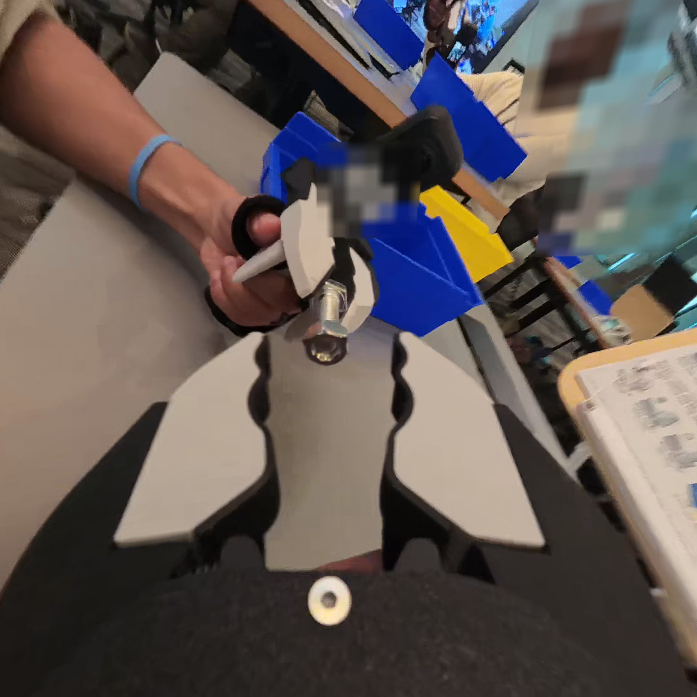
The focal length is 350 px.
[request] Is the nut at x=325, y=344 less than 200 millimeters from the camera? Write 1 for yes and 0 for no.
[reply] 1
[request] Is the surface at x=214, y=341 less than 470 millimeters from the camera? Write 1 for yes and 0 for no.
[reply] 1
[request] Is the surface at x=257, y=59 less than 1000 millimeters from the camera? Write 1 for yes and 0 for no.
[reply] 1
[request] Is the surface at x=40, y=187 less than 700 millimeters from the camera? Write 1 for yes and 0 for no.
[reply] 0
